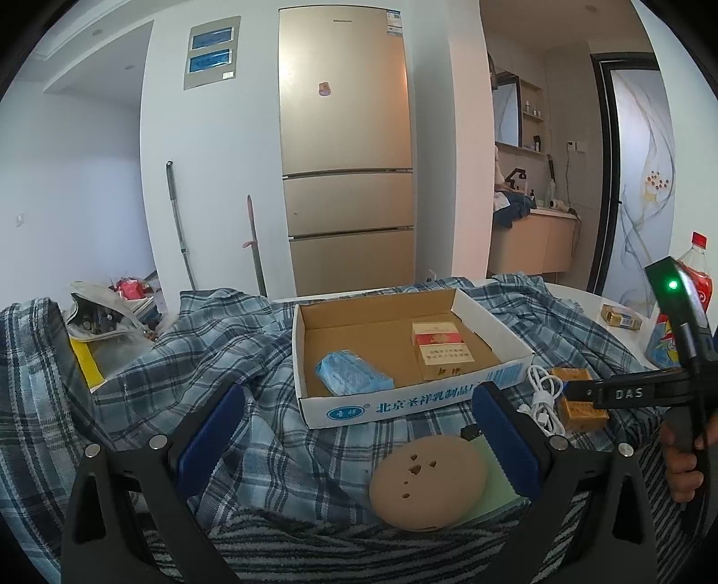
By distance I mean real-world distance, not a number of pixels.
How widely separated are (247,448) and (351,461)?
0.086m

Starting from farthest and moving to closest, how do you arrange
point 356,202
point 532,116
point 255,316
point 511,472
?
point 532,116, point 356,202, point 255,316, point 511,472

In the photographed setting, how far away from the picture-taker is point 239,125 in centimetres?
119.4

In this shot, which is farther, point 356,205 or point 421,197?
point 421,197

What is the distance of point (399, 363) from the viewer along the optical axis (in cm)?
30.9

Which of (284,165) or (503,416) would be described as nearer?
(503,416)

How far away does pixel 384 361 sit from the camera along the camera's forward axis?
0.314 meters

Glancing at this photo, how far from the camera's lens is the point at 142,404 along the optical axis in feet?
0.629

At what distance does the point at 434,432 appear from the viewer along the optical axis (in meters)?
0.218

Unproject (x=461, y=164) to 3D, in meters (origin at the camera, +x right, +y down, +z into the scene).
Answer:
(0.482, -0.654, 1.124)

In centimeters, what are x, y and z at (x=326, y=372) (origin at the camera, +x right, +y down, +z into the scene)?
(-3.2, 6.8, 26.5)

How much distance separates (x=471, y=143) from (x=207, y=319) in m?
1.314

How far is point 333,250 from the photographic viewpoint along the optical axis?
1.109 meters

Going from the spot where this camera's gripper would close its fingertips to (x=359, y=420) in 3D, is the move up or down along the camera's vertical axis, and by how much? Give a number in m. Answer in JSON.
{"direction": "down", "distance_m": 0.068}

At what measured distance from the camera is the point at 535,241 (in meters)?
1.359

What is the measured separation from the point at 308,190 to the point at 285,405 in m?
0.921

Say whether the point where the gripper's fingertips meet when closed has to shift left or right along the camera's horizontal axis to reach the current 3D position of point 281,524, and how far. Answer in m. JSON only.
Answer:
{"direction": "left", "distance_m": 0.049}

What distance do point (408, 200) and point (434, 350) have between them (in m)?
0.928

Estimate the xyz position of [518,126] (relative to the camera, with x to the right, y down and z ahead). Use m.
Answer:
(1.163, -1.284, 1.456)

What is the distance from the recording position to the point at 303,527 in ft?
0.428

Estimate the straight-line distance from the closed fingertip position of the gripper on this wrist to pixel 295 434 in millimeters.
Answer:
123

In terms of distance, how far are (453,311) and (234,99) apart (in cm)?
159.3

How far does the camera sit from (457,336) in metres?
0.314

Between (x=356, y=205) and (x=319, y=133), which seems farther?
(x=356, y=205)

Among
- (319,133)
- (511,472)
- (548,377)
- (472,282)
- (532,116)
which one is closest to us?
(511,472)

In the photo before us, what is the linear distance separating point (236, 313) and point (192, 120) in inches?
58.11

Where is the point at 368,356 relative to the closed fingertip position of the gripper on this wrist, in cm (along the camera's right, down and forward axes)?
(1.2, 2.8, 19.4)
